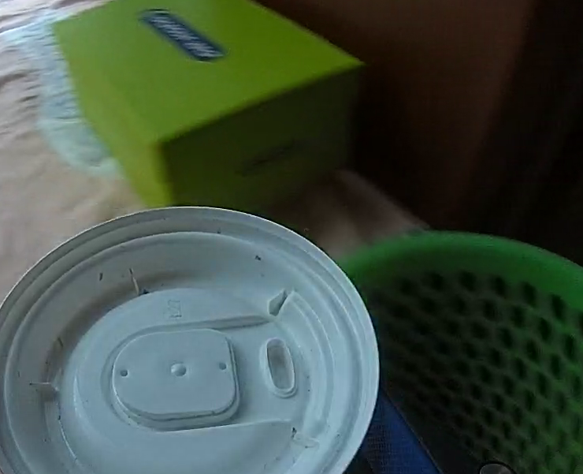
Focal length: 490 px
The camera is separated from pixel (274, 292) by 0.127 m.
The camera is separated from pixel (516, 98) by 0.249 m.
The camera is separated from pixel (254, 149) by 0.273 m.
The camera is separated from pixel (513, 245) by 0.292 m.
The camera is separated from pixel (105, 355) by 0.110 m.
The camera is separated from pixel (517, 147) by 0.277 m.
